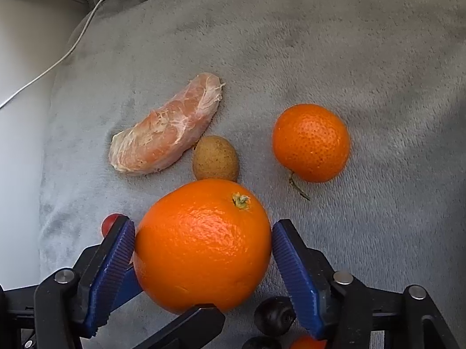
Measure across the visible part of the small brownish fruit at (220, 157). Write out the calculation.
True size ≈ 2.4 cm
Opposite edges: (193, 156), (238, 159)
Apparent size = √((238 − 193)² + (159 − 156)²) = 45 px
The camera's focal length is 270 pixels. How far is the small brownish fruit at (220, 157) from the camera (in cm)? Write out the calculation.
Distance = focal length × true size ÷ apparent size = 270 × 2.4 ÷ 45 = 14.4 cm
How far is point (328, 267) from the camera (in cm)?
8.1
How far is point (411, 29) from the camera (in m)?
0.10
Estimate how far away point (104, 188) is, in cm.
22.5
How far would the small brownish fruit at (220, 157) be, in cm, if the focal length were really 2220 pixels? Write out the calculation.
Distance = focal length × true size ÷ apparent size = 2220 × 2.4 ÷ 45 = 118.4 cm
